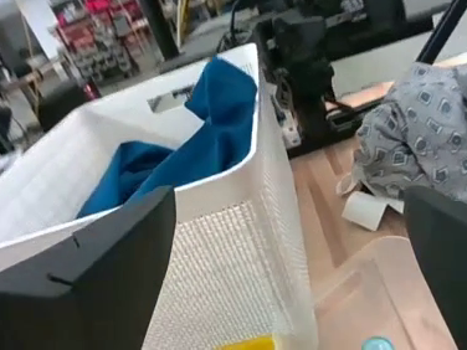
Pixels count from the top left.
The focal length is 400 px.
In the wrist camera image, pointing straight at the white basket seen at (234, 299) requires the gripper to move down.
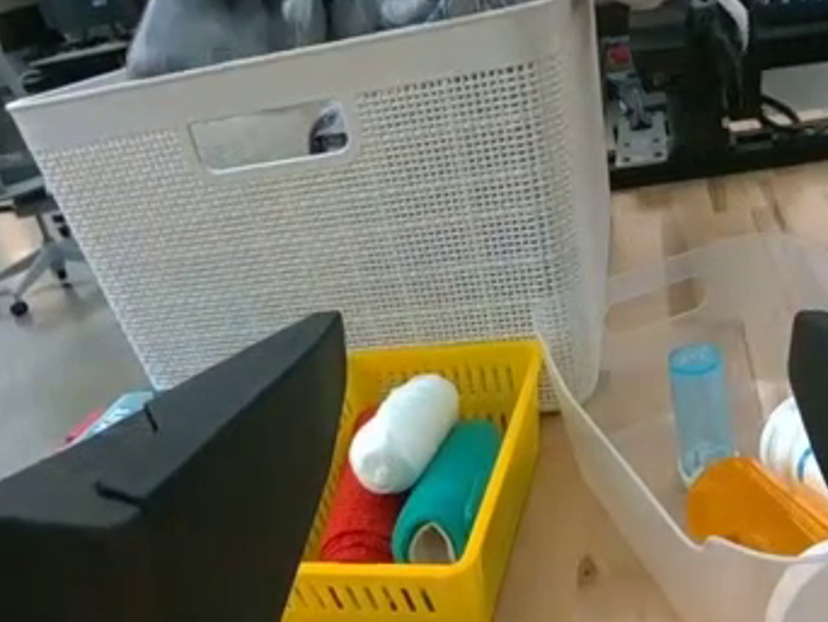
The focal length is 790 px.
In the wrist camera image, pointing straight at the yellow tray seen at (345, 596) requires the gripper to move down.
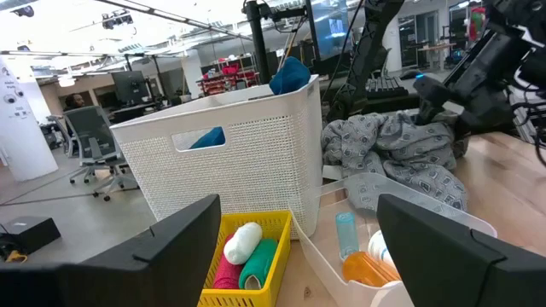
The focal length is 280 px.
In the wrist camera image, pointing straight at the yellow bin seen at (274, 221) requires the gripper to move down.
